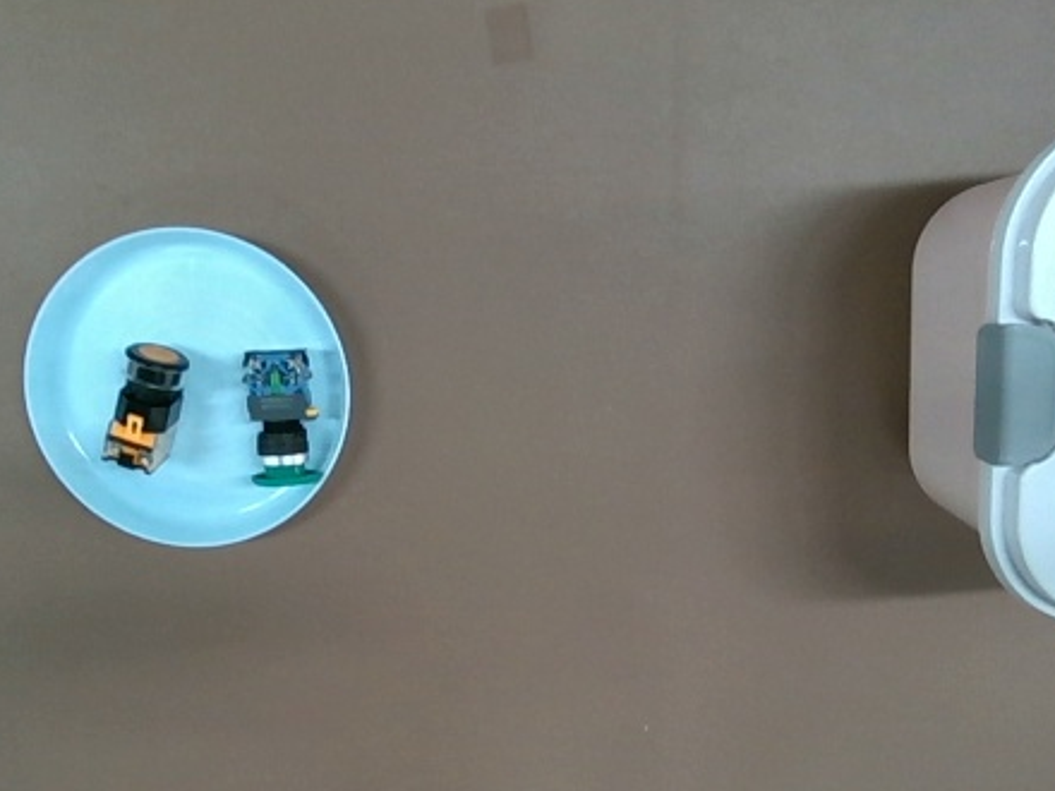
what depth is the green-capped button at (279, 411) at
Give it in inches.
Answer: 20.7 inches
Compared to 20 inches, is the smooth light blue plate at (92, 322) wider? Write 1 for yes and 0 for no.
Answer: 0
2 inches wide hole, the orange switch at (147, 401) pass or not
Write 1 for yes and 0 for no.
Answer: 1
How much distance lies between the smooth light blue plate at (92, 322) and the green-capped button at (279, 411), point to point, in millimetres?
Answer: 125 millimetres
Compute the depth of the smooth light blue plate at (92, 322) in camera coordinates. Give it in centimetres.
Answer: 53.8 centimetres
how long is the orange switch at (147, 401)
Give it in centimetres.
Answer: 7.1 centimetres
